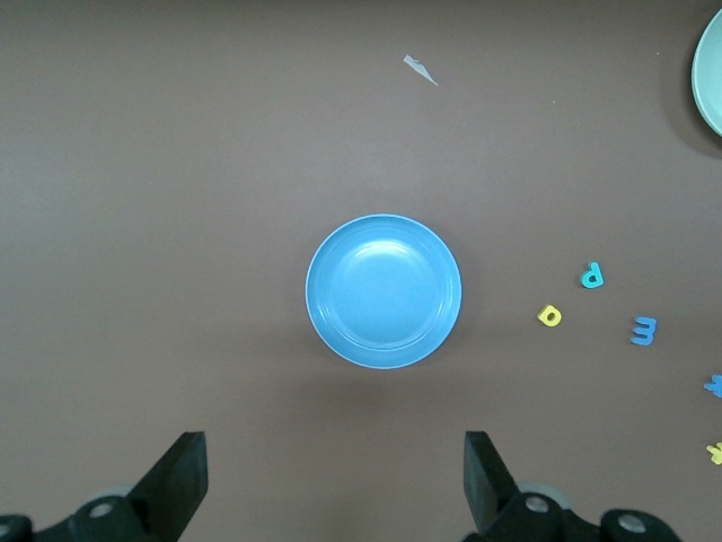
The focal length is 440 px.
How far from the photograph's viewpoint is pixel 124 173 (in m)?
0.579

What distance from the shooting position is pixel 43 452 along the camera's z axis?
616mm

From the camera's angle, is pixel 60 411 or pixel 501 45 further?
pixel 60 411

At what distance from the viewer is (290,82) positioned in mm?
560

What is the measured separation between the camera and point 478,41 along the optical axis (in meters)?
0.547

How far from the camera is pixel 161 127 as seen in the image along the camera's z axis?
57.2cm

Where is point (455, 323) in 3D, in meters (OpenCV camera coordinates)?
(0.120, 0.063, 0.579)

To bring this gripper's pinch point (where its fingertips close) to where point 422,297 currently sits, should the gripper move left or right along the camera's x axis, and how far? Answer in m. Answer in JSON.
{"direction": "right", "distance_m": 0.086}

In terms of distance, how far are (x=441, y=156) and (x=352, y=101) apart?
0.135 m

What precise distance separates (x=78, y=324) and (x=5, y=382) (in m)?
0.138

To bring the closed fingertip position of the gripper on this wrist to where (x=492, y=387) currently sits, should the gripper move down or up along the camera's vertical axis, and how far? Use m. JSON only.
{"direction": "down", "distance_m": 0.087}

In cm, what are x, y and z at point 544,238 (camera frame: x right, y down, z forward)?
(23.3, -4.8, 56.6)

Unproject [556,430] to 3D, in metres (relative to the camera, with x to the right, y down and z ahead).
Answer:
(0.259, 0.208, 0.585)

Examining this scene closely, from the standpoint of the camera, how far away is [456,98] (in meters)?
0.554

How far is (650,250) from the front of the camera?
561mm

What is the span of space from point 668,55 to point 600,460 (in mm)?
528

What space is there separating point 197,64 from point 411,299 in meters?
0.412

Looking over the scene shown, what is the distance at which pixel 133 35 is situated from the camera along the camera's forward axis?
563 mm

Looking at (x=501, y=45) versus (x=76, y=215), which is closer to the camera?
(x=501, y=45)

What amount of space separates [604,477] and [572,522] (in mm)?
598

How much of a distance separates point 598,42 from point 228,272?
55.6 cm

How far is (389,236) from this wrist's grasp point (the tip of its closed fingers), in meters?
0.418

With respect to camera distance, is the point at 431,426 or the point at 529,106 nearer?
the point at 529,106

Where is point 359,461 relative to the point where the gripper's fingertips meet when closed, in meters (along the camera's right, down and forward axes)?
(0.003, 0.192, 0.435)

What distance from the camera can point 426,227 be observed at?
1.791ft
